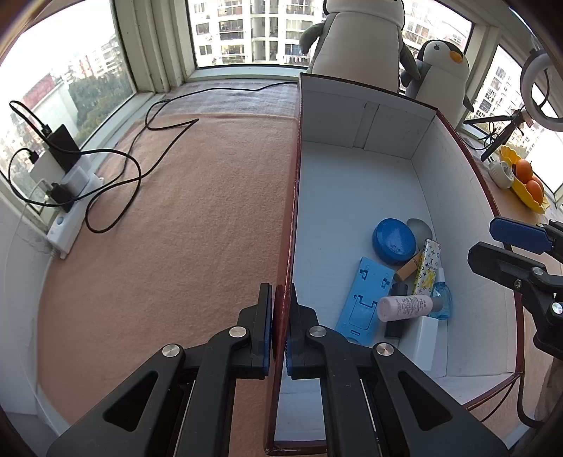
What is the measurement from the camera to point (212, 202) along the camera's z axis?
232mm

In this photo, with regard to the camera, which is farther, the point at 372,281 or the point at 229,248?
the point at 229,248

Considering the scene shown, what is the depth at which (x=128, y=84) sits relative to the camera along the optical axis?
12.53 inches

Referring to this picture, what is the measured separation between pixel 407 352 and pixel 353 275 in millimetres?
91

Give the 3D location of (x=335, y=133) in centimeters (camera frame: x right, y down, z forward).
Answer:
(7.9, -13.6, 26.6)

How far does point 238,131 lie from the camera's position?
0.29 metres

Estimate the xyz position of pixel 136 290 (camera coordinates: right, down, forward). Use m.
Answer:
(-0.143, 0.058, 0.181)

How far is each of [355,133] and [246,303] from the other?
0.825 feet

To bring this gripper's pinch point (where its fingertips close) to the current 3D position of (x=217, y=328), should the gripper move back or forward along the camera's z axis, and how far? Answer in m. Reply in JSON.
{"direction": "forward", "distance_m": 0.040}

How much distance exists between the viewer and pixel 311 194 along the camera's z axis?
0.24 m

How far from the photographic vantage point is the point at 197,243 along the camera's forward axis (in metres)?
0.21

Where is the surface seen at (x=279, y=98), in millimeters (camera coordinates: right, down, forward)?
(3, -257, 355)

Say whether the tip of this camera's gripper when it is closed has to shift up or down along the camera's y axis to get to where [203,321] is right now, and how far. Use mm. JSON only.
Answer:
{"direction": "down", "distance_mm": 43}

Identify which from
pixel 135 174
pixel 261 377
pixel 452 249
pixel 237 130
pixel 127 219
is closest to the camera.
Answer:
pixel 261 377

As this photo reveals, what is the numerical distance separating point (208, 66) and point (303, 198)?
0.46 meters

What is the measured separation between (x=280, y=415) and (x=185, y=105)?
49.4 cm

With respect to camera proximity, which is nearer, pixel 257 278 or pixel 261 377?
pixel 261 377

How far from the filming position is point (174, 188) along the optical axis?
0.793ft

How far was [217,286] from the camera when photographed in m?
0.19

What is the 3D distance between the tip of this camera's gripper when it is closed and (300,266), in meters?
0.07

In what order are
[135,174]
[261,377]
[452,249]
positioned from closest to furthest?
[261,377] → [452,249] → [135,174]

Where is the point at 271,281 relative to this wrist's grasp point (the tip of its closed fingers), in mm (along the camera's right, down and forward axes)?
(-5, 8, 61)

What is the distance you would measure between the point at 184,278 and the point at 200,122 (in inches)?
10.33

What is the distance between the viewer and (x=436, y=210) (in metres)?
0.22

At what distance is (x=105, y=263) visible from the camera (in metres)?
0.19

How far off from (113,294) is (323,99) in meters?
0.33

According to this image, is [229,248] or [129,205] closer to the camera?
[229,248]
